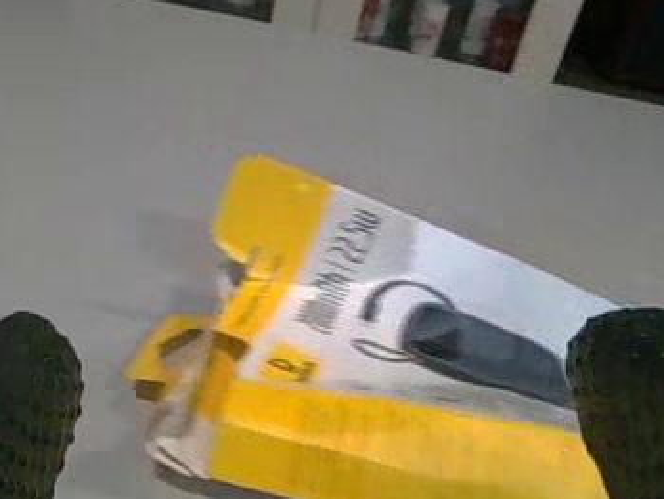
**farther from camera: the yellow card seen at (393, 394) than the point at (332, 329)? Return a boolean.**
false

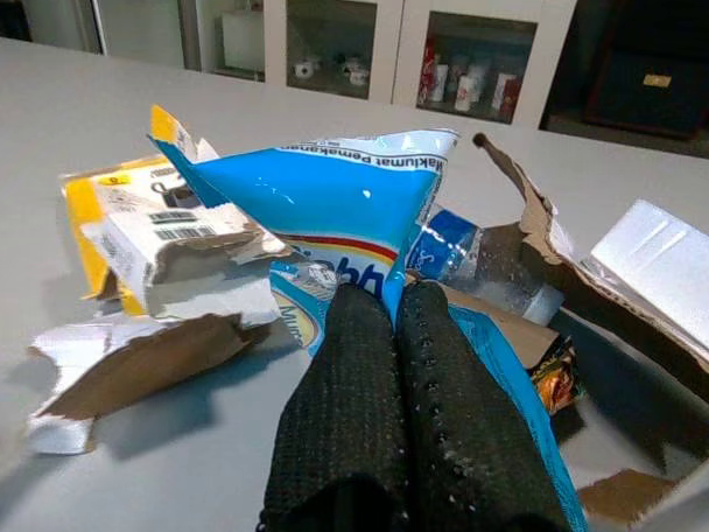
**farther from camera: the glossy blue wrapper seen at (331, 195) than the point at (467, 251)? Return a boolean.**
false

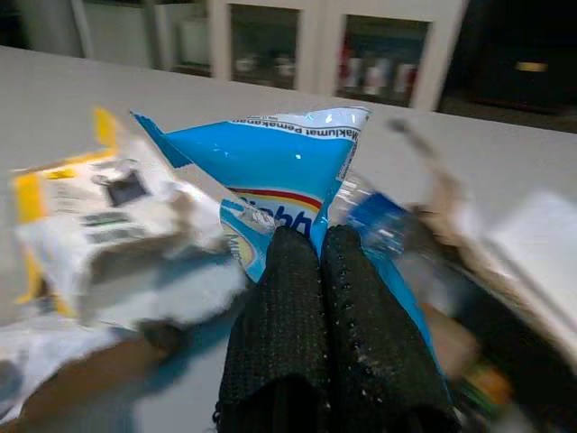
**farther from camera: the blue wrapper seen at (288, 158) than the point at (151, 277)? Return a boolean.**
false

